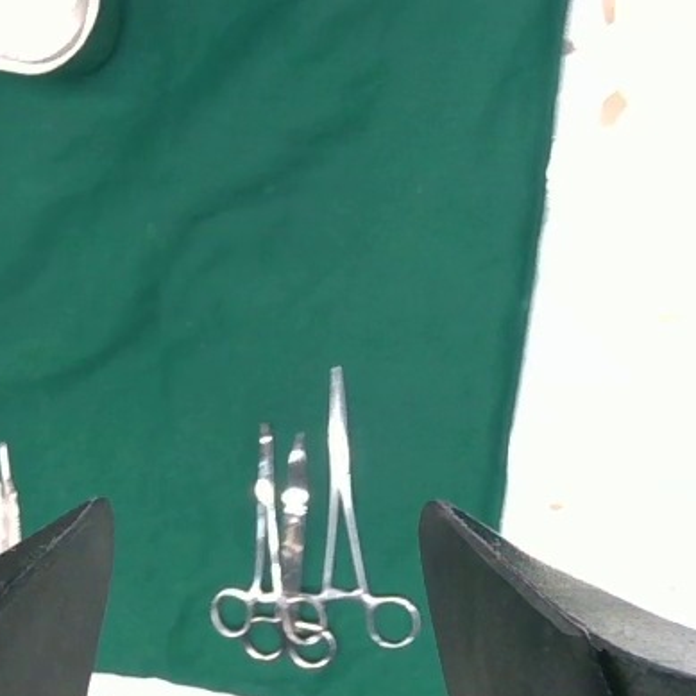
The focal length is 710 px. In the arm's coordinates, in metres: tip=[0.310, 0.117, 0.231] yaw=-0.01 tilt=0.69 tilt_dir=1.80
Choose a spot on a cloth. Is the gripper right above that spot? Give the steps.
Cloth: pixel (111, 269)
Going straight down, the gripper lands at: (353, 381)
Gap right in the image ≈ -0.127 m
Gap up in the image ≈ 0.056 m
Image right, in the arm's axes = (cos(yaw), sin(yaw)) = (cos(-0.01), sin(-0.01)) = (1.000, -0.010)
Image up, in the arm's axes = (-sin(yaw), cos(yaw)) = (0.010, 1.000)
Move = gap right × image right + gap up × image up = -0.127 × (1.000, -0.010) + 0.056 × (0.010, 1.000) = (-0.126, 0.057) m
Goal = tip + move = (0.310, 0.117) + (-0.126, 0.057) = (0.184, 0.174) m
Length of the move = √((-0.126)² + 0.057²) = 0.138 m
Lined up (within 0.02 m)? 0.138 ≥ 0.02, so no
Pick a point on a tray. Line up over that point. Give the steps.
Tray: pixel (20, 33)
Going straight down, the gripper lands at: (353, 381)
Gap right in the image ≈ -0.170 m
Gap up in the image ≈ 0.172 m
Image right, in the arm's axes = (cos(yaw), sin(yaw)) = (cos(-0.01), sin(-0.01)) = (1.000, -0.010)
Image up, in the arm's axes = (-sin(yaw), cos(yaw)) = (0.010, 1.000)
Move = gap right × image right + gap up × image up = -0.170 × (1.000, -0.010) + 0.172 × (0.010, 1.000) = (-0.168, 0.174) m
Goal = tip + move = (0.310, 0.117) + (-0.168, 0.174) = (0.142, 0.291) m
Length of the move = √((-0.168)² + 0.174²) = 0.242 m
Already lined up (within 0.02 m)? 0.242 ≥ 0.02, so no
